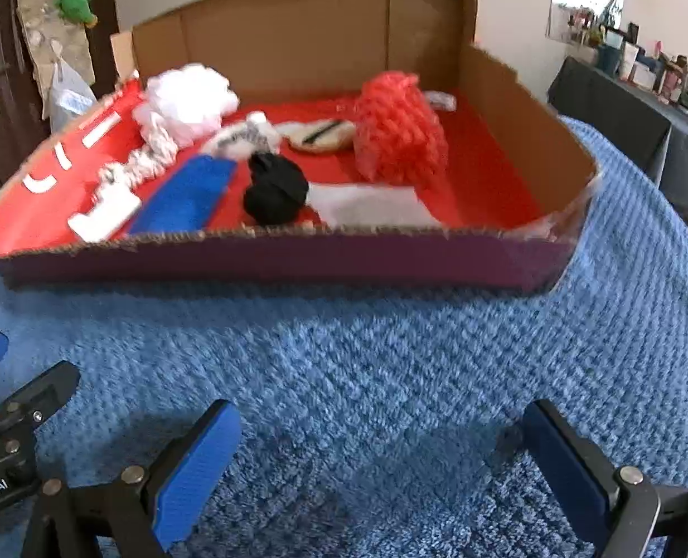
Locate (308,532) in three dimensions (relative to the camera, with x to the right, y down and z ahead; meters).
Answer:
(-0.013, 0.076, 0.083)

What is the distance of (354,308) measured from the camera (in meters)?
0.14

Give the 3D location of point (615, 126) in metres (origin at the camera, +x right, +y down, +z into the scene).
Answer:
(0.696, -0.430, 0.625)

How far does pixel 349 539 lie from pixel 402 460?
32 mm

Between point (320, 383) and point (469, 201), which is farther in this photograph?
point (469, 201)

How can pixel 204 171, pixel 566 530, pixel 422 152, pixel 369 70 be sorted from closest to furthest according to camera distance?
pixel 566 530
pixel 422 152
pixel 204 171
pixel 369 70

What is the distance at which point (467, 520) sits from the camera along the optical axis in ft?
0.26

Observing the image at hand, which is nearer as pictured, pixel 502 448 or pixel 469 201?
pixel 502 448

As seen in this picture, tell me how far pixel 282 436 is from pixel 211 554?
0.05 metres

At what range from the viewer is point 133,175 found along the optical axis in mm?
217

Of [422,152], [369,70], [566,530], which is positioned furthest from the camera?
[369,70]

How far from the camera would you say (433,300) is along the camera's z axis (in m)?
0.14

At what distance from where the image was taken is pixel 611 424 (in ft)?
0.30

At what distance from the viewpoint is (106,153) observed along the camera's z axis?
0.25 m

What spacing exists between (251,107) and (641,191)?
38.7 cm

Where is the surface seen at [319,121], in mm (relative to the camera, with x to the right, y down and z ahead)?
(-24, -139, 280)

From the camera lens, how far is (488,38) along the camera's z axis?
90.1 cm

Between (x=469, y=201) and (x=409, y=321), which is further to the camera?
(x=469, y=201)

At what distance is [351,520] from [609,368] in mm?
120

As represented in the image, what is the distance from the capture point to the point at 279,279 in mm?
141

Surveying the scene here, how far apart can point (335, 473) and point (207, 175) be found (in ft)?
0.59

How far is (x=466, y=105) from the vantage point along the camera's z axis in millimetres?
249

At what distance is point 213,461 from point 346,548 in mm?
47
